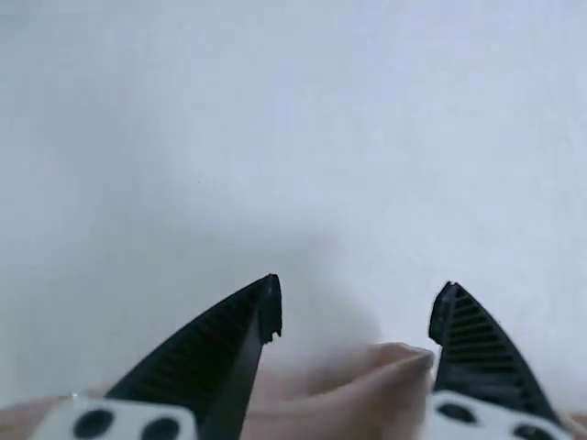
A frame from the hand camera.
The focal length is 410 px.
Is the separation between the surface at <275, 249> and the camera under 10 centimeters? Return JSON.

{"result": false}

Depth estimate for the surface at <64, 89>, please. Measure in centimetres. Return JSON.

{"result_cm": 24.0}

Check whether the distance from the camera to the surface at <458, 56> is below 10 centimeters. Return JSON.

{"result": false}

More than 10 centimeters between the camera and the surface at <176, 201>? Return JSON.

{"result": true}

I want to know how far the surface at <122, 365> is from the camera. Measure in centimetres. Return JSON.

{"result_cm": 19.9}

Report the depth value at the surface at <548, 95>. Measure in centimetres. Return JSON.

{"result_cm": 20.8}

